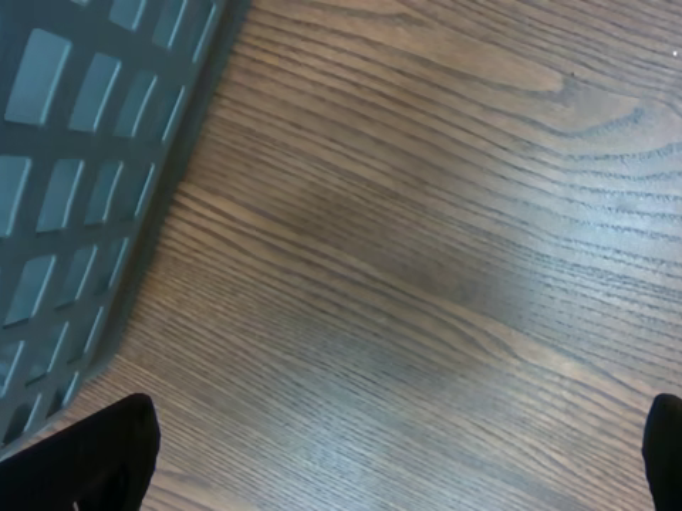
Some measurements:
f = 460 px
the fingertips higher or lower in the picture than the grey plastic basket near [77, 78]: Lower
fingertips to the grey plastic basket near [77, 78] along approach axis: 8.0cm
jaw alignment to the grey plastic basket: Left 9.7cm, up 6.0cm
